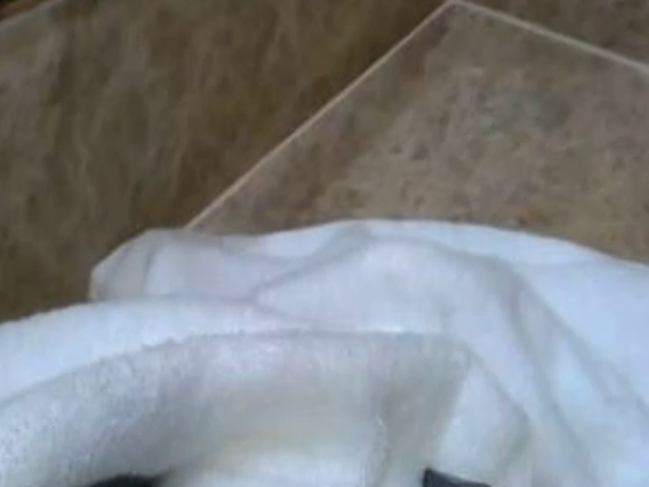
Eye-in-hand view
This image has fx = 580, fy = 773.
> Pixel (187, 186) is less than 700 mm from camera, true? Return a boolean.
True
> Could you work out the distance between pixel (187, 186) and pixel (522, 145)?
Approximately 223 mm.
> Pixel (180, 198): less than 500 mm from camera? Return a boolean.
True
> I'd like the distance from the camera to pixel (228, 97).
Approximately 325 mm.
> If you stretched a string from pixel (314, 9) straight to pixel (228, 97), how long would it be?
Approximately 80 mm.
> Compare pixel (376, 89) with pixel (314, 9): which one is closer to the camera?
Pixel (314, 9).
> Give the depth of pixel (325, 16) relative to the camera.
Approximately 380 mm.
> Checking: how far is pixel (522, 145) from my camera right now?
Approximately 398 mm.
